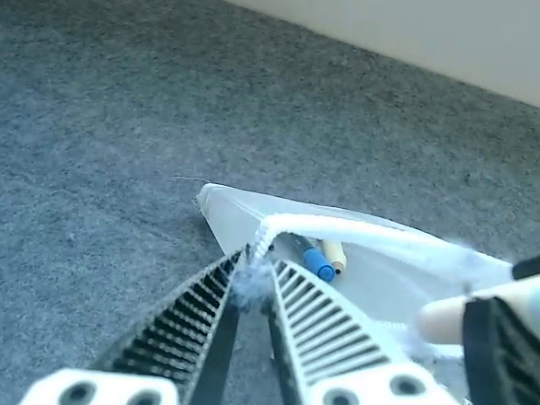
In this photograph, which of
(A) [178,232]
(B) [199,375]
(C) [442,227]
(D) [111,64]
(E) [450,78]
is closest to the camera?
(B) [199,375]

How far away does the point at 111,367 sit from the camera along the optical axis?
0.085 metres

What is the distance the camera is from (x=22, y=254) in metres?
0.289

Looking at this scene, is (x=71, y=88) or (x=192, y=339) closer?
(x=192, y=339)

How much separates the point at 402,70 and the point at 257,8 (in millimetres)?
171

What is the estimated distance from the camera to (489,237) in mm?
347

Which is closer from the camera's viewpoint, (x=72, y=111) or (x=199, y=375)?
(x=199, y=375)

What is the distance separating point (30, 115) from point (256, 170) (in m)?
0.196

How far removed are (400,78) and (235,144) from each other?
0.197m

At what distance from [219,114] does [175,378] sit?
313 mm

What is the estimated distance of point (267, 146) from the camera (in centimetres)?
36.3

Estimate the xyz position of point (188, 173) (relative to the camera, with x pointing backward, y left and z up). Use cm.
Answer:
(-33.8, 6.7, 2.4)

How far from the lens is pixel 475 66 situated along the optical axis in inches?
16.97

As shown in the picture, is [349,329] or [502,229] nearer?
[349,329]

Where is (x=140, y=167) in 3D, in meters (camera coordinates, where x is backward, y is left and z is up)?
(-0.335, 0.105, 0.029)

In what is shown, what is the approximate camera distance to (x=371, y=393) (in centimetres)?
7.7

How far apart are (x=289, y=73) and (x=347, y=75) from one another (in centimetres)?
6.1

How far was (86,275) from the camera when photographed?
11.29 inches

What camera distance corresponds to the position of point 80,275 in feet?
0.939

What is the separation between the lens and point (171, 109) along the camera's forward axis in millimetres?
370

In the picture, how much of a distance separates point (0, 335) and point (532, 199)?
42.8cm

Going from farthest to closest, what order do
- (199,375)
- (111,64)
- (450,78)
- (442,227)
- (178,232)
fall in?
1. (450,78)
2. (111,64)
3. (442,227)
4. (178,232)
5. (199,375)

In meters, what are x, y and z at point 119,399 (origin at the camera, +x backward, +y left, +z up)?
(-0.072, 0.026, -0.034)
